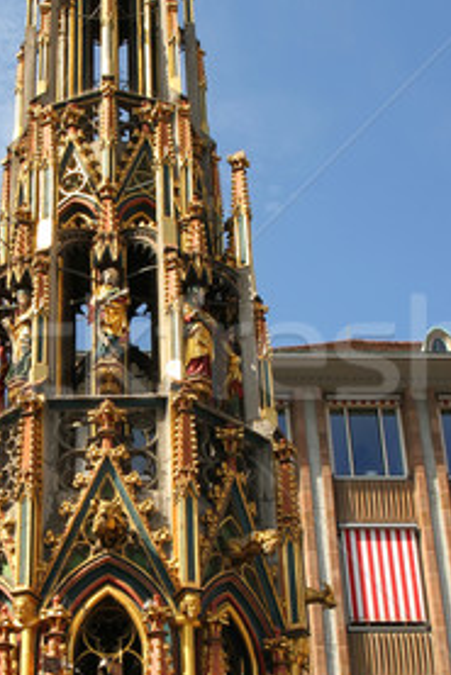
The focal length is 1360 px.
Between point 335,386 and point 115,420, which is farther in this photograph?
point 335,386

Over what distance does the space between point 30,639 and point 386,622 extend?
14.7 meters

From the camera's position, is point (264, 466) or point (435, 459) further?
point (435, 459)

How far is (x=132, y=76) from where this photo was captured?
63.5 ft

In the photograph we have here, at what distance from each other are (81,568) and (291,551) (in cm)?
291

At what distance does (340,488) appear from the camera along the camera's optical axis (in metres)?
28.9

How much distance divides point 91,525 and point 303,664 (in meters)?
2.97

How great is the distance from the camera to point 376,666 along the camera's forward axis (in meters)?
26.7

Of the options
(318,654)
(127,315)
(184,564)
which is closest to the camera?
(184,564)

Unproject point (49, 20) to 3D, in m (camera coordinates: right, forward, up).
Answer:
(-2.55, 19.68, 4.61)

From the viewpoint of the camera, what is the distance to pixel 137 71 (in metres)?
19.3

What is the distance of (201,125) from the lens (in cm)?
1936

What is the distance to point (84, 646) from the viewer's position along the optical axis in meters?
14.5

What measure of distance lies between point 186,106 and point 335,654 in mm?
12548

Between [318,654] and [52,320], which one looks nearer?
[52,320]

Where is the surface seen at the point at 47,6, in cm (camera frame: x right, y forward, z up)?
(-259, 1974, 483)

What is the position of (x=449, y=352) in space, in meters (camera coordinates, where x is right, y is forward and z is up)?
(4.96, 30.52, -0.33)

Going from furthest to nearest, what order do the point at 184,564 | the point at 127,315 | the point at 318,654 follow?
the point at 318,654, the point at 127,315, the point at 184,564

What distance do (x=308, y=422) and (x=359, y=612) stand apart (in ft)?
14.2

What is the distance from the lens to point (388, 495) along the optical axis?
28956 millimetres

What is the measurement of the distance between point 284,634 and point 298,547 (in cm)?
128

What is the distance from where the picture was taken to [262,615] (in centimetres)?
1524

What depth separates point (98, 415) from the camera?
15.4m
